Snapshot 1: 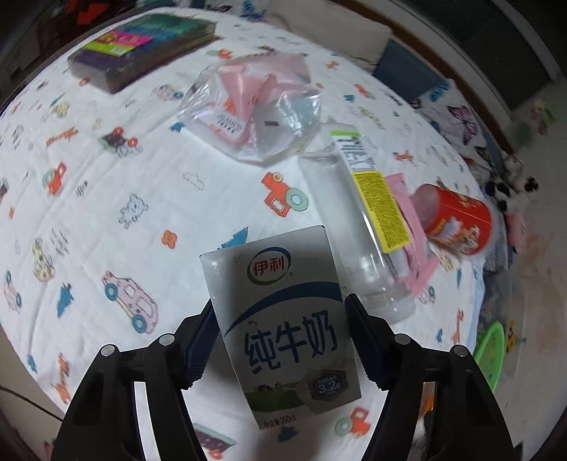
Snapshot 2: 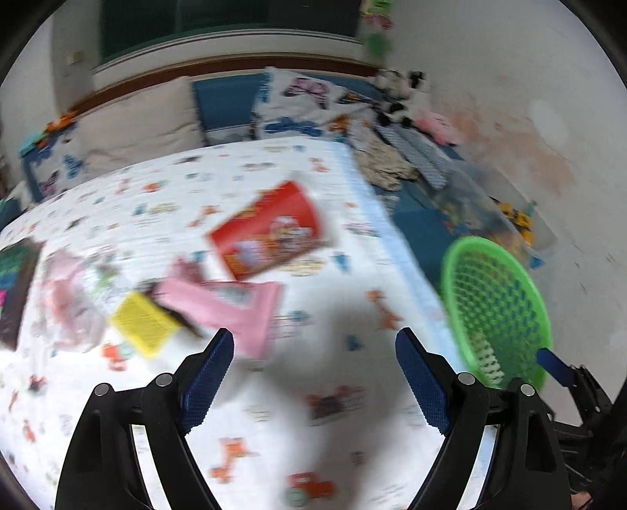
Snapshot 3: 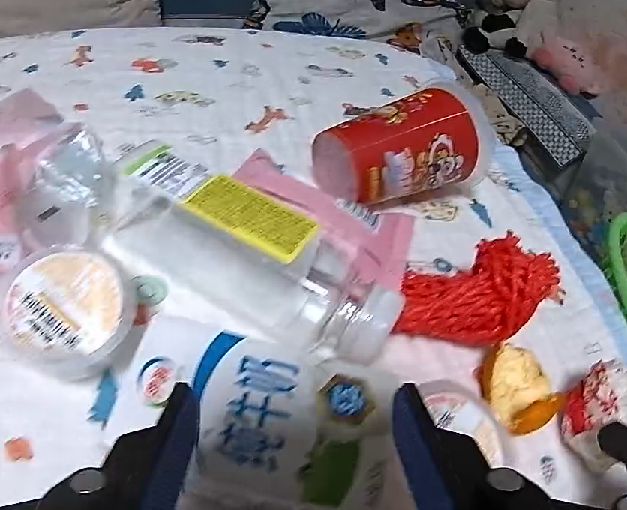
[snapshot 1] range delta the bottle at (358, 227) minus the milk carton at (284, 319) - 10.4 centimeters.
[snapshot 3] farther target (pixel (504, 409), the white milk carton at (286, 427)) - Pixel (504, 409).
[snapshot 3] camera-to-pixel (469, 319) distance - 23.2 centimeters.
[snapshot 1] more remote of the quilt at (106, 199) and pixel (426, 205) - Pixel (426, 205).
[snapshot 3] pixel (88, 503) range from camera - 6.1 centimeters.
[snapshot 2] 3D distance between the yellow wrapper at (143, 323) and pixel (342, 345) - 17.9 centimeters.
